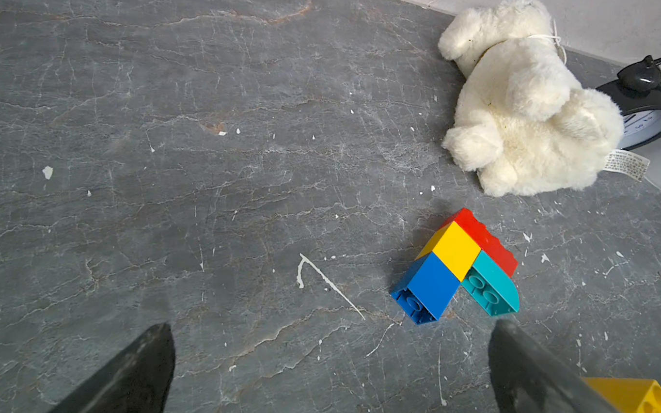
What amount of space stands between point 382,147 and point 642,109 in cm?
29.0

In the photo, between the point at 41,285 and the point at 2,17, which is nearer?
the point at 41,285

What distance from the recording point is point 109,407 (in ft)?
0.25

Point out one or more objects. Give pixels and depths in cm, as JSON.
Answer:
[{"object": "floor", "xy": [119, 85], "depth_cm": 28.7}, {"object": "plush", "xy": [521, 99], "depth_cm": 26.7}]

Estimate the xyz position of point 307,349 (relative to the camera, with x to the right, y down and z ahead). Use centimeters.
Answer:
(-1.7, 9.6, 25.4)

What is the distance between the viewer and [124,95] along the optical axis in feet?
0.93

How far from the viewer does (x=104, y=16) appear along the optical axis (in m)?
0.31

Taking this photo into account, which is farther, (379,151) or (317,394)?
(379,151)

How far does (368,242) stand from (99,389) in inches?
9.41

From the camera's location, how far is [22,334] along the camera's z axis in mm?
213

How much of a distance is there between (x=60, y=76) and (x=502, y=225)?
442mm

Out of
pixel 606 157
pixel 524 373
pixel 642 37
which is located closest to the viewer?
pixel 524 373

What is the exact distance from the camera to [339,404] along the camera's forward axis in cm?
24.8

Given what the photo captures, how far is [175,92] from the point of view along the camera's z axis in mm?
299

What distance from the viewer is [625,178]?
0.44 m

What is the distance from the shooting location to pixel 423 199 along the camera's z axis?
33.1cm

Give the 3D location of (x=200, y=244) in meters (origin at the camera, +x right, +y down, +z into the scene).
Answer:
(-0.101, 0.026, 0.258)

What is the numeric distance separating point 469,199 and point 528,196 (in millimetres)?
82
